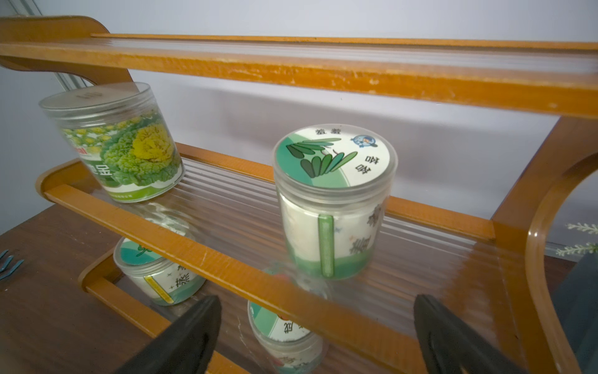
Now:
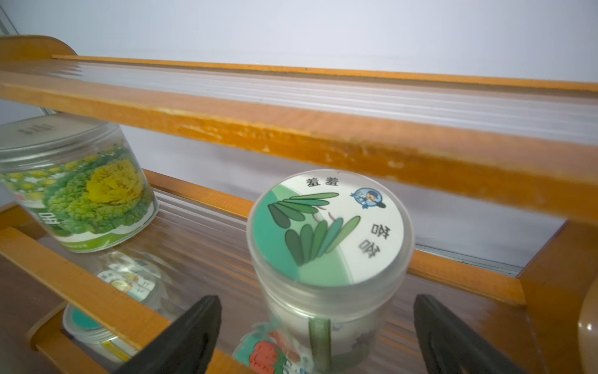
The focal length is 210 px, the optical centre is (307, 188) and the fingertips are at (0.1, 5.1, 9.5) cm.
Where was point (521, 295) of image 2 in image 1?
[491, 231]
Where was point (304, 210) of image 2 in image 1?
[314, 148]
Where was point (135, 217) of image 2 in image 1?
[168, 174]
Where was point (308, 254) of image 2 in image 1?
[318, 172]
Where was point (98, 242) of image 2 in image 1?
[140, 194]
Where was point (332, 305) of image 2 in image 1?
[335, 201]
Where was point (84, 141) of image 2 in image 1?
[129, 105]
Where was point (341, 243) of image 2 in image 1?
[342, 166]
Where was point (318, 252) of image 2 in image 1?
[325, 171]
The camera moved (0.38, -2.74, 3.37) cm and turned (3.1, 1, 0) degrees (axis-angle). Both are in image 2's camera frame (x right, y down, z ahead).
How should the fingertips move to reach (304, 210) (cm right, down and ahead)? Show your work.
Same point in image 1: (314, 148)
Lens distortion: small, but non-square pixels can throw off triangulation
Depth by eye ~ 10.5 cm
Right of the camera = (x - centre x) * depth / focal length = (304 - 307) * 10.5 / 210 = -0.1 cm
Down from the camera = (y - centre y) * depth / focal length = (210 - 188) * 10.5 / 210 = 1.1 cm
Offset = (right, down, depth) - fingertips = (-0.1, 1.1, 10.5) - (0.1, 5.1, 9.5) = (-0.2, -4.0, 1.0) cm
Is that point where the fingertips would close? no
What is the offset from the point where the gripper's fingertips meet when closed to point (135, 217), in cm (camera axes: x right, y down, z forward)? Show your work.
Same point in image 1: (168, 174)
Lens distortion: small, but non-square pixels can throw off triangulation
Depth by eye ~ 20.0 cm
Right of the camera ~ -16.6 cm
Down from the camera ~ 2.6 cm
Offset = (right, down, depth) - fingertips = (-16.6, 2.6, 20.0) - (0.1, 5.1, 9.5) = (-16.7, -2.5, 10.5) cm
Is that point where the fingertips would close? no
